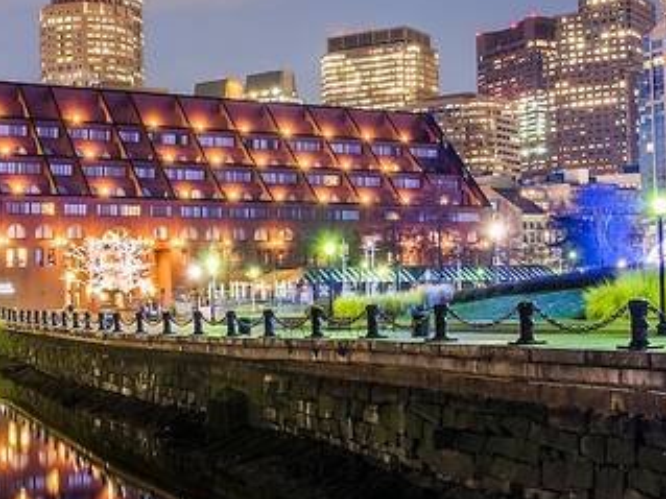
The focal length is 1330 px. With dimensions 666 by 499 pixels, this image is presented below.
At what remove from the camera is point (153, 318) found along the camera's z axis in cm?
6512

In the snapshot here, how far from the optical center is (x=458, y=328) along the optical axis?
39498 millimetres

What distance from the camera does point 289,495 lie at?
96.2 ft

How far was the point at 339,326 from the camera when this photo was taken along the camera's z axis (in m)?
45.8

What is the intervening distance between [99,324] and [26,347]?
1458 cm

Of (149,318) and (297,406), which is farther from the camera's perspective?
(149,318)

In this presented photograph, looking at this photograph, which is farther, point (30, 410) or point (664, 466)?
point (30, 410)

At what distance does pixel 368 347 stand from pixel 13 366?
51.9m

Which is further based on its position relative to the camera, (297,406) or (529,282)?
(529,282)

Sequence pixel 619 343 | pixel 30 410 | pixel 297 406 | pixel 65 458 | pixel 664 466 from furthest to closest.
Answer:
pixel 30 410 > pixel 65 458 > pixel 297 406 > pixel 619 343 > pixel 664 466

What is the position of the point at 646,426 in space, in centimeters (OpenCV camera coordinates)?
(464, 263, 1988)

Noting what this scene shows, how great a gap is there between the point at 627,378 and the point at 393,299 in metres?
34.7

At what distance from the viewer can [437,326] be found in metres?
29.0

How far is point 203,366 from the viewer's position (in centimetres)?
4061

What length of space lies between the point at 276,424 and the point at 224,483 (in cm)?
236

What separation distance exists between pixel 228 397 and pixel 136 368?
12406mm

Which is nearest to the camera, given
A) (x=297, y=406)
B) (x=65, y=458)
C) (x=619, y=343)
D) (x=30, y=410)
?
(x=619, y=343)

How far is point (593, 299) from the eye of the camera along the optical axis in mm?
40149

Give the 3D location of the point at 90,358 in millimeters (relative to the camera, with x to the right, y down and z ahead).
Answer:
(-10555, 4729, 57555)

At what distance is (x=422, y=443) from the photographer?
26326mm

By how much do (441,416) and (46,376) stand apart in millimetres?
43980

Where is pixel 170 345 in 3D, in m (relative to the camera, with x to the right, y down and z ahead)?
(-5.42, 3.19, 44.00)

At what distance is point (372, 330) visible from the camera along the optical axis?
99.4 ft
